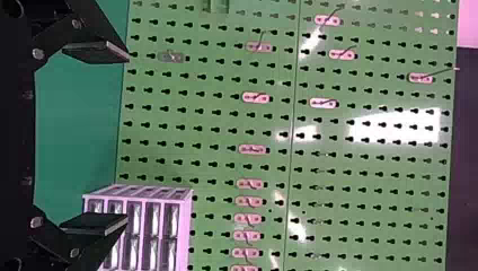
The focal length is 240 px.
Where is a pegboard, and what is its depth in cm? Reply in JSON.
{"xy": [351, 168], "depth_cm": 70.8}
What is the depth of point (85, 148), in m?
0.525
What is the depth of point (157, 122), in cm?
68.3
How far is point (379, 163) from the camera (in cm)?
71.4
